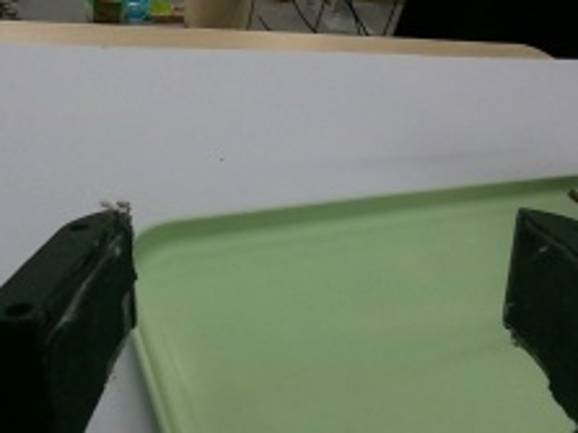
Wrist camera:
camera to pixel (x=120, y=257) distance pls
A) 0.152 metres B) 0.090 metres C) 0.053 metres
B)
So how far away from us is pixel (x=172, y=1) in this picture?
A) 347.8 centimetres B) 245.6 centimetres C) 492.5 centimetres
B)
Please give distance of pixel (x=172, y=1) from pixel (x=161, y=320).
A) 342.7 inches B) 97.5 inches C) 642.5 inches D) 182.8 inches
B)
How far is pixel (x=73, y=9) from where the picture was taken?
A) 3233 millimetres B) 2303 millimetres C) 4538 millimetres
B)
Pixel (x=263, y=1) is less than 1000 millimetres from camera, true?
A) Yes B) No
B)
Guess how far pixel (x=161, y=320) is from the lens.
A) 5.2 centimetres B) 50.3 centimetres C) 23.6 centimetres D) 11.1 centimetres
C)
